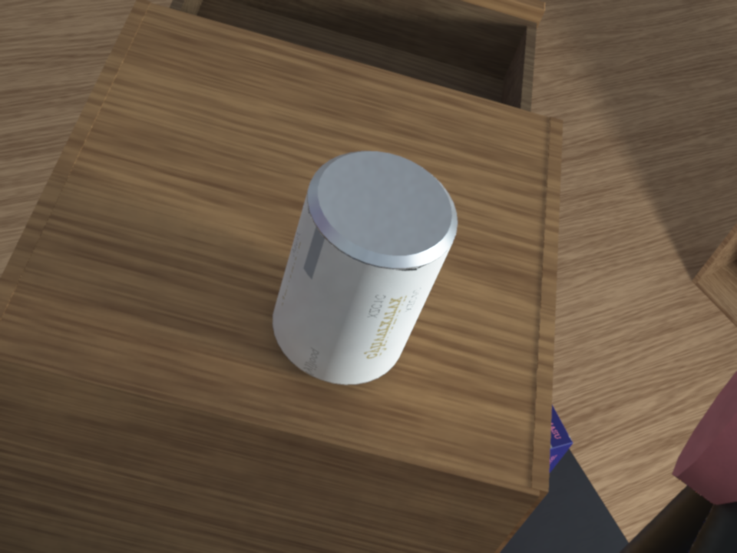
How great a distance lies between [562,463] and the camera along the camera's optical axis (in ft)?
3.597

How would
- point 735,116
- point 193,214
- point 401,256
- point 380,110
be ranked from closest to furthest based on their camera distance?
point 401,256 → point 193,214 → point 380,110 → point 735,116

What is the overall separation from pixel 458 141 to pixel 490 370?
182 millimetres

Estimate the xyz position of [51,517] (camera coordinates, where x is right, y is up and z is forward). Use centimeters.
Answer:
(-19.8, -15.0, 65.7)

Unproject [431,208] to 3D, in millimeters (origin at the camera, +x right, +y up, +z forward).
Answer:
(30, 33, 505)

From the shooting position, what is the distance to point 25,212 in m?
2.073

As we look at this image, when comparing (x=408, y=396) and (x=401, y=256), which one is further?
(x=408, y=396)

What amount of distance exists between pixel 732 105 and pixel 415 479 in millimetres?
2548

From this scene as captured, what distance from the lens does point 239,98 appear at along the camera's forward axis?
68.0 centimetres

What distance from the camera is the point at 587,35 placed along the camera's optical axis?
2886mm

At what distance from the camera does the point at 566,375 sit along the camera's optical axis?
2.142m

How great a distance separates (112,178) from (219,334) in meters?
0.123

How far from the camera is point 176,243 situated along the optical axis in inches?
23.47

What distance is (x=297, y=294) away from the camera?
526 millimetres

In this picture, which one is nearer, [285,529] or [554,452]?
[285,529]

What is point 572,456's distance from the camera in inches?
43.49

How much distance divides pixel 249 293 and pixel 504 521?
7.40 inches
